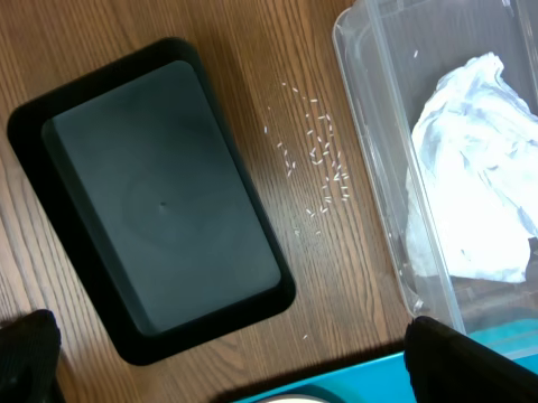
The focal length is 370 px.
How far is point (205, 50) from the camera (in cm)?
34.9
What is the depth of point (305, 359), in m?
0.397
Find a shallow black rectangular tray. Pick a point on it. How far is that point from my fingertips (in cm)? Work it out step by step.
Where the fingertips would meet: pixel (230, 331), depth ≈ 9.5 cm
Shallow black rectangular tray: pixel (151, 334), depth ≈ 39.3 cm
Forward = object depth - fingertip depth = 39.3 - 9.5 = 29.8 cm
Right of the fingertips ≈ -8.8 cm
Down from the fingertips ≈ 10.9 cm
Distance = sqrt(forward^2 + right^2 + down^2) = sqrt(29.8^2 + (-8.8)^2 + 10.9^2) = 32.9 cm
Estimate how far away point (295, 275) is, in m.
0.382
